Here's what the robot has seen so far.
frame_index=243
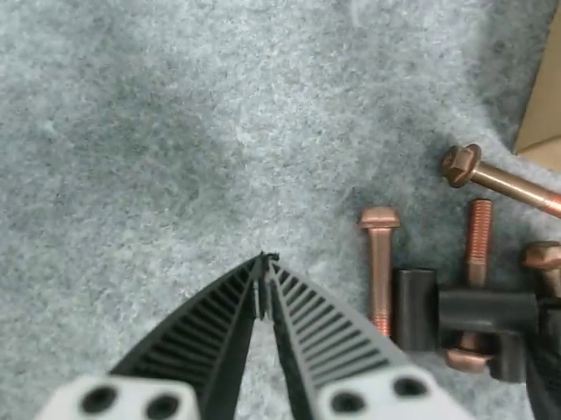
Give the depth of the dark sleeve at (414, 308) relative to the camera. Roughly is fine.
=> In camera coordinates, the dark sleeve at (414, 308) has a depth of 7 inches.
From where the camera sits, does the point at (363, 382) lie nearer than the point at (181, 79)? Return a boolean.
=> True
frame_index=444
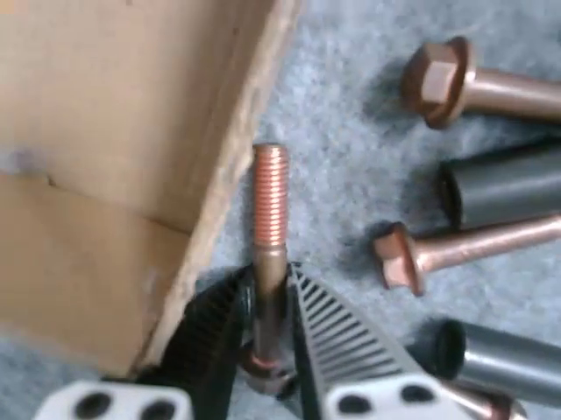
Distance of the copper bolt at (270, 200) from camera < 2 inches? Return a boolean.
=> False
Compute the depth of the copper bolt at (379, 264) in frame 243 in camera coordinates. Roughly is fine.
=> Relative to the camera, the copper bolt at (379, 264) in frame 243 sits at a depth of 7 inches.
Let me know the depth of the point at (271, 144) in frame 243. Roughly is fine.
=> As far as I can tell, the point at (271, 144) in frame 243 is 7 inches from the camera.
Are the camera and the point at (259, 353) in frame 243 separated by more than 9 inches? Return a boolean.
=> False
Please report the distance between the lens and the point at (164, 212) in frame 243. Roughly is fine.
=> The distance between the lens and the point at (164, 212) in frame 243 is 7 inches.
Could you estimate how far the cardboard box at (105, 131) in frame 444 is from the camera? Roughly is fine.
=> The scene depth at the cardboard box at (105, 131) in frame 444 is 4 inches.
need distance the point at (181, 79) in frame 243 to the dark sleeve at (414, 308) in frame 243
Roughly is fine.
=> The distance of the point at (181, 79) in frame 243 from the dark sleeve at (414, 308) in frame 243 is about 6 inches.
